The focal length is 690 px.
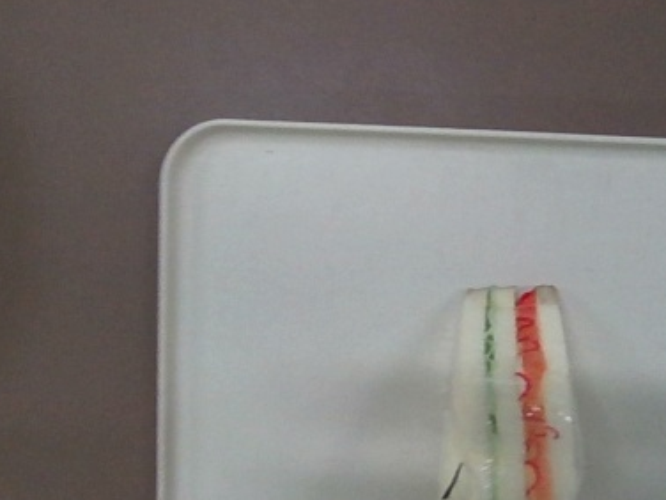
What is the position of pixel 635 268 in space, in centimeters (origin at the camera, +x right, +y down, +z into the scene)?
(15.5, 0.9, 34.2)

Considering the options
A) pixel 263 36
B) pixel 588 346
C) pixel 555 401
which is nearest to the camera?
pixel 555 401

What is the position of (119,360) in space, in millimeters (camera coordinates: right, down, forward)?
(-118, 62, 388)

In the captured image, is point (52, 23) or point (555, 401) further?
point (52, 23)

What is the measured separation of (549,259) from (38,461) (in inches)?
12.15

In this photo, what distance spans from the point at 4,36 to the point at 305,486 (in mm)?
291

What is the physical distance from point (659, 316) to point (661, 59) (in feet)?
0.422

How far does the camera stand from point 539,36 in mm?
348

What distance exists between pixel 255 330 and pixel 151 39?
6.38 inches

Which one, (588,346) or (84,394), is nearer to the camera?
(588,346)

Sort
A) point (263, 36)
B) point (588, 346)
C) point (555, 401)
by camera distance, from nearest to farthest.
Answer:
point (555, 401)
point (588, 346)
point (263, 36)

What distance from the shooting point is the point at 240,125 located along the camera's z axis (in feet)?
1.204

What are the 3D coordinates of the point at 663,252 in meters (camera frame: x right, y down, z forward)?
(0.169, 0.001, 0.340)

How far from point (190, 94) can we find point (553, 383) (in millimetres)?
238

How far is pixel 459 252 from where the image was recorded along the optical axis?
1.168ft

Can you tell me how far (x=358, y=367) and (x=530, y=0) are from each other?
0.206m

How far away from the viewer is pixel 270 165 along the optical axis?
1.212 feet

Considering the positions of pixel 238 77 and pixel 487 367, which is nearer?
pixel 487 367

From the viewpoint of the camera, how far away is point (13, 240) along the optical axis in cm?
39.4

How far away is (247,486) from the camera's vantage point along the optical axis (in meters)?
0.377

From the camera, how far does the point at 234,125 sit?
0.367 meters

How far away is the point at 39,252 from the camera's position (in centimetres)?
39.3

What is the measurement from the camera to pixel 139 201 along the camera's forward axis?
38.3cm
